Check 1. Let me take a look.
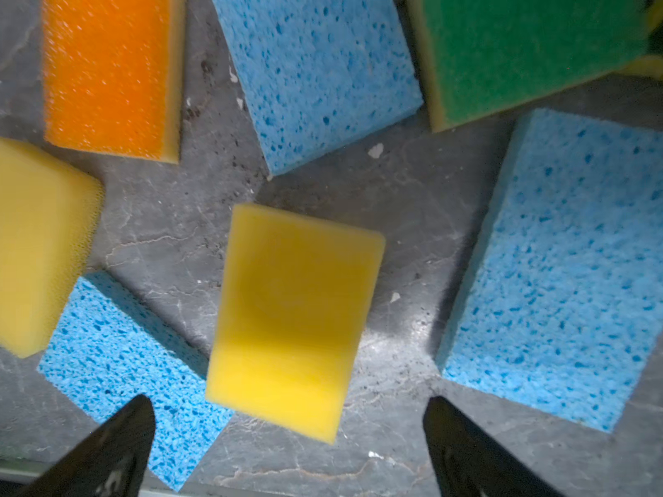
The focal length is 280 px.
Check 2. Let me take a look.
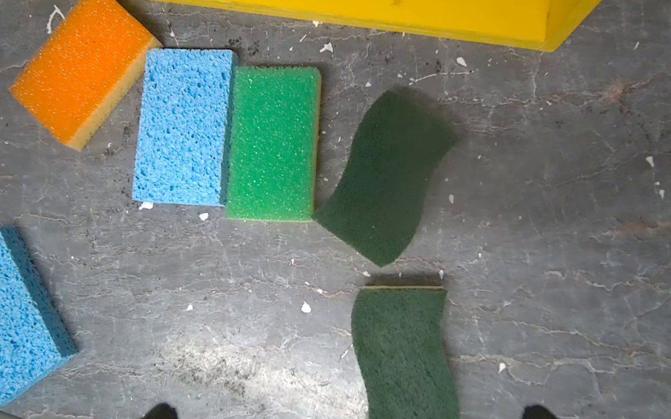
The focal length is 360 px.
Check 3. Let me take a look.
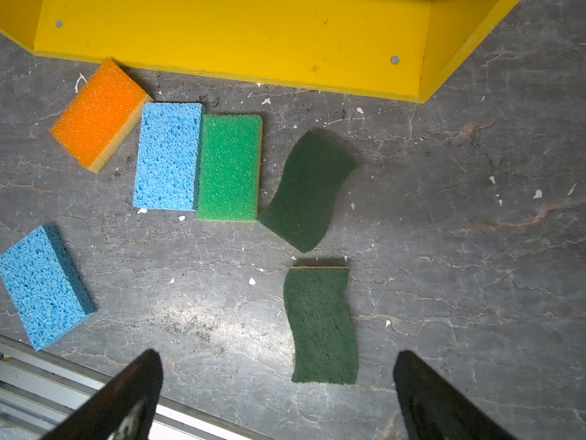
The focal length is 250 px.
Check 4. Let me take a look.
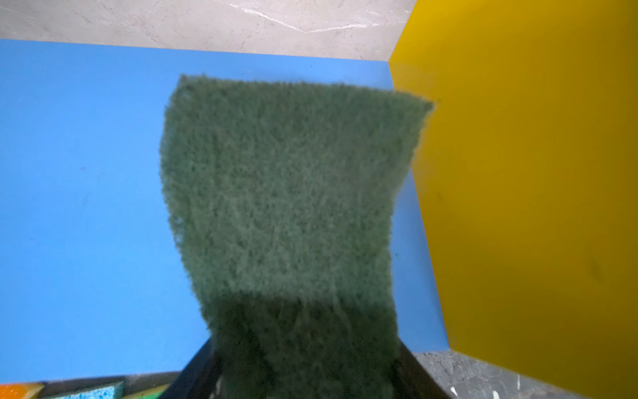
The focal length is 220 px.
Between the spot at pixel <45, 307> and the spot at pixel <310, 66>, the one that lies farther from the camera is the spot at pixel <310, 66>.
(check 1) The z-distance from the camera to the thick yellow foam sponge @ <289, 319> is 13 cm.
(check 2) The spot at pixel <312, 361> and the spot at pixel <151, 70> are 26 cm apart.
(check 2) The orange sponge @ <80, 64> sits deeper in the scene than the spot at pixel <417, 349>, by 6 cm.
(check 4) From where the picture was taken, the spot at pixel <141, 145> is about 15 cm away.
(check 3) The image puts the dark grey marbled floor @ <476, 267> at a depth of 28 cm.
